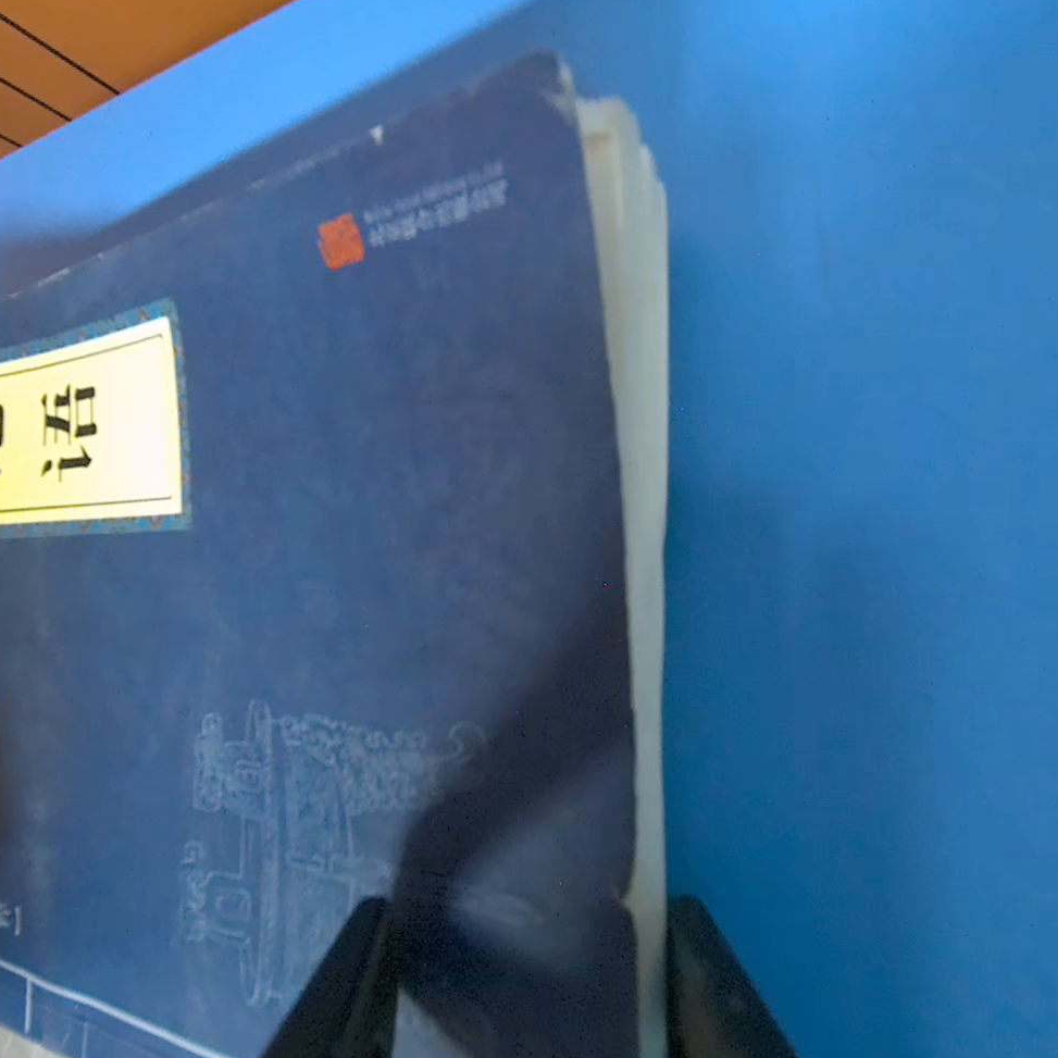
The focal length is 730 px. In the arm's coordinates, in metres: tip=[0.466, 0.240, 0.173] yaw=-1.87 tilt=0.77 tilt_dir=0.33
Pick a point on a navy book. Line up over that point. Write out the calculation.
Navy book: at (241, 620)
Where the gripper would land: (518, 935)
Error right in the image ≈ -0.037 m
Error up in the image ≈ 0.038 m
Image right, in the arm's axes = (cos(yaw), sin(yaw)) = (cos(-1.87), sin(-1.87)) = (-0.295, -0.956)
Image up, in the arm's axes = (-sin(yaw), cos(yaw)) = (0.956, -0.295)
Move = error right * image right + error up * image up = -0.037 * (-0.295, -0.956) + 0.038 * (0.956, -0.295) = (0.047, 0.024) m
Goal = tip + move = (0.466, 0.240) + (0.047, 0.024) = (0.513, 0.264) m
Length of the move = sqrt(0.047^2 + 0.024^2) = 0.053 m
Lined up already (within 0.02 m)? 0.053 >= 0.02, so no
